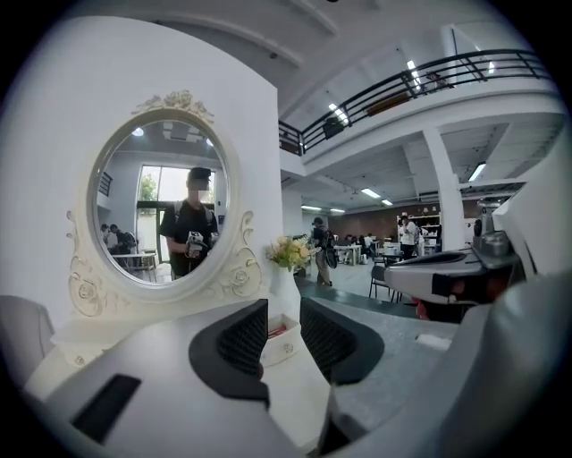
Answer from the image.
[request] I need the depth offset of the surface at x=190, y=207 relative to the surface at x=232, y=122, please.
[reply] -0.06 m
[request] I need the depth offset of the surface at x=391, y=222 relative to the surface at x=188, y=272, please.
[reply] 4.21 m
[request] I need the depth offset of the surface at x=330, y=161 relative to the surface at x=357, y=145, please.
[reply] 0.44 m
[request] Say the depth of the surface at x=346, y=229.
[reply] 5.36 m
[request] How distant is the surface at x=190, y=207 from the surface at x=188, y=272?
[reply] 0.20 m
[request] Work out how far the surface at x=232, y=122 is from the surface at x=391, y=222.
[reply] 6.00 m
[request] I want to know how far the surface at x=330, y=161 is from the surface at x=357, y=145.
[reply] 0.57 m
